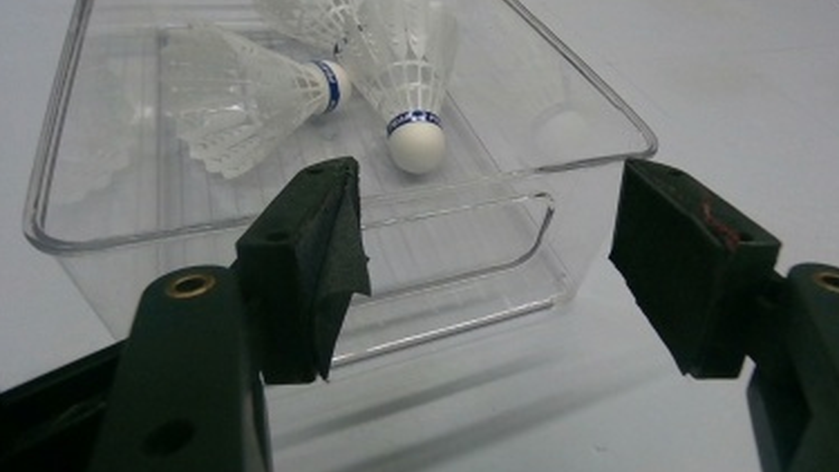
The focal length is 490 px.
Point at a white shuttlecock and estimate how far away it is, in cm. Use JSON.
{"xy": [242, 95], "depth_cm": 19.2}
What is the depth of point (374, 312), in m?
0.177
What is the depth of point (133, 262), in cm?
9.6
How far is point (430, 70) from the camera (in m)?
0.228
